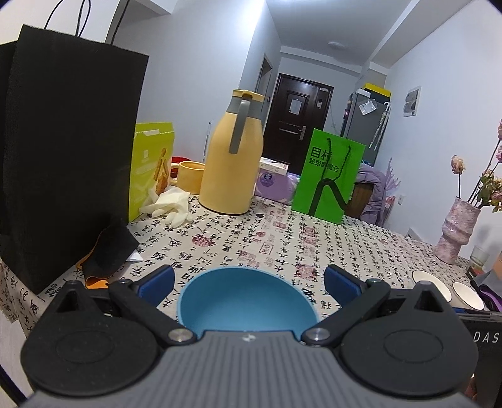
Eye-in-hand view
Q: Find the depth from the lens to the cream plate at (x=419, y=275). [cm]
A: about 41.0 cm
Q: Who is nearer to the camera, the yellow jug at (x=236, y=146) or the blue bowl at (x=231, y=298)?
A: the blue bowl
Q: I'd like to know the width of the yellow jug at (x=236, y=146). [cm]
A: about 13.5 cm
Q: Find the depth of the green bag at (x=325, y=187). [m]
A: about 0.727 m
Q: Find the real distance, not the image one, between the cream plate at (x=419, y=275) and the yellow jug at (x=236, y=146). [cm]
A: about 51.8 cm
